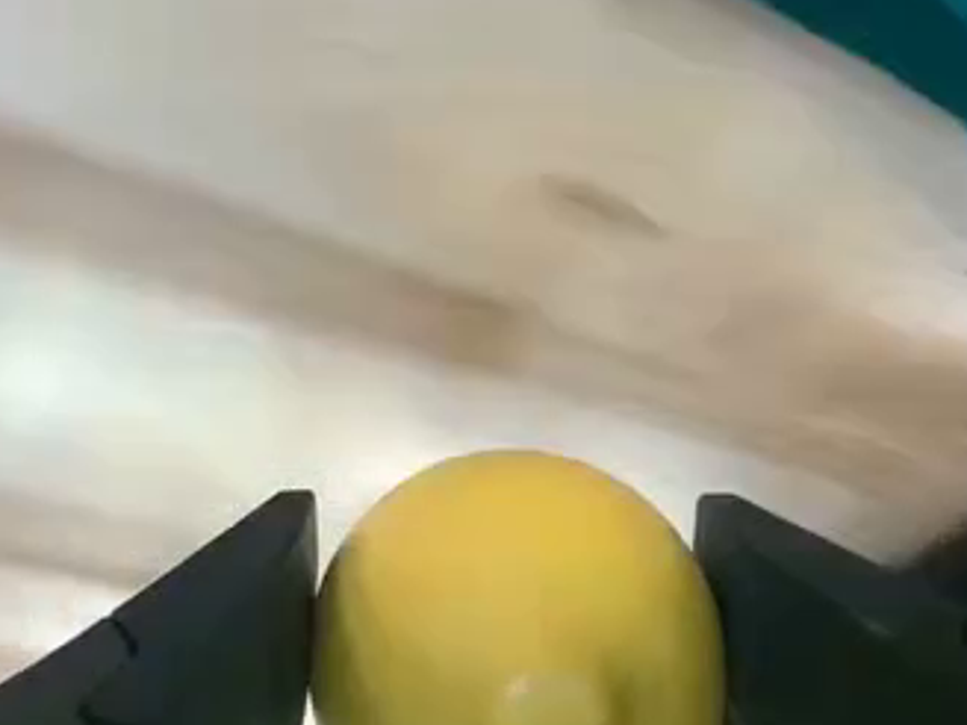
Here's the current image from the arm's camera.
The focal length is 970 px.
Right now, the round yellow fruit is 2.3 centimeters from the gripper tips.
